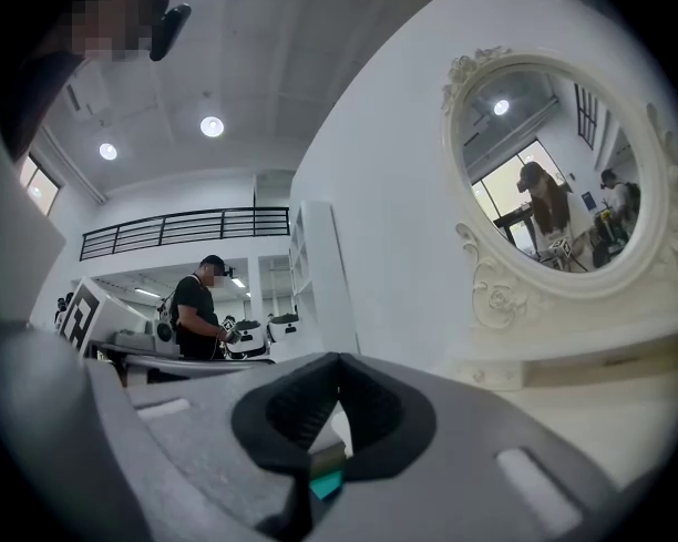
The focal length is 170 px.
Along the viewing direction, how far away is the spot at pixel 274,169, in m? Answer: 3.70 meters.
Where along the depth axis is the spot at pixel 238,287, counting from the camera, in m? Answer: 4.04 meters.
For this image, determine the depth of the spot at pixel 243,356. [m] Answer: 1.99 meters.
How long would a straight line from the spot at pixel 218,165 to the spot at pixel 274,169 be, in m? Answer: 1.40 meters.
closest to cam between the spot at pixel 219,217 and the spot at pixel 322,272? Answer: The spot at pixel 322,272.
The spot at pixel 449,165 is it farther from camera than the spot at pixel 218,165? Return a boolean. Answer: False
